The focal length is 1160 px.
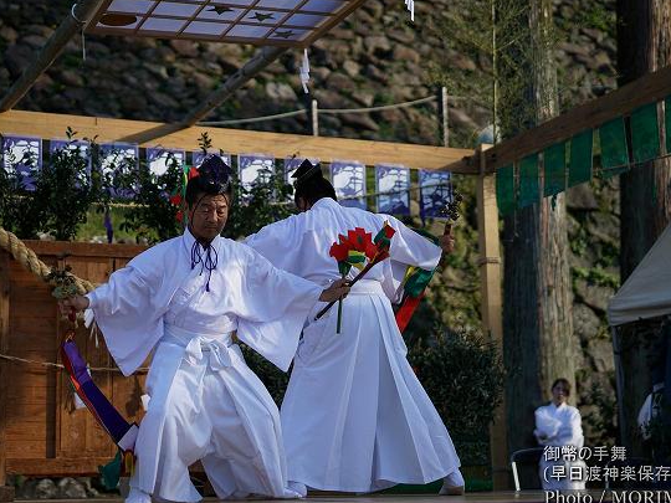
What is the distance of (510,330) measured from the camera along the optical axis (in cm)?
1156

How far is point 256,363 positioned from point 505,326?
4130 mm

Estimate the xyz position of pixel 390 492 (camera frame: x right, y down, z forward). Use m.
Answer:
(0.41, 1.78, 8.63)

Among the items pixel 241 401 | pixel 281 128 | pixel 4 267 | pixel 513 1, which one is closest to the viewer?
pixel 241 401

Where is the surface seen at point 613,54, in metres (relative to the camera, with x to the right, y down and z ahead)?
(4.01, -2.86, 16.97)

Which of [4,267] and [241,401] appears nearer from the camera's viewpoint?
[241,401]

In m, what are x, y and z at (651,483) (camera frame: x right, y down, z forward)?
(1.98, 1.46, 7.42)

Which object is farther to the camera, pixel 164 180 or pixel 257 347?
pixel 164 180

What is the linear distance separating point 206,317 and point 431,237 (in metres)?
1.83

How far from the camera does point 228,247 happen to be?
5.30 meters

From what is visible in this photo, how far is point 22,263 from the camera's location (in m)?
6.71

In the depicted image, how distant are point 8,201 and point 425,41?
9.30 metres

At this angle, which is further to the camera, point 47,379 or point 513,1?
point 513,1

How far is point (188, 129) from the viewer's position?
847cm

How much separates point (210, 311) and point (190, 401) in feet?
1.39

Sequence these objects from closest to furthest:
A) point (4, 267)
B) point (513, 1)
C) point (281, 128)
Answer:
point (4, 267)
point (513, 1)
point (281, 128)

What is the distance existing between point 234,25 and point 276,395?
2649mm

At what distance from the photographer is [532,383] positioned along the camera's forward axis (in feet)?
36.8

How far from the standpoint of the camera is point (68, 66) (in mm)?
13639

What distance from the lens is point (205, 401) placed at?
16.3ft

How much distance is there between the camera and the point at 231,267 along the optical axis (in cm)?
524

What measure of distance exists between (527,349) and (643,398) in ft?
3.76

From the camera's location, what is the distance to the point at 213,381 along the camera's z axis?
501 cm
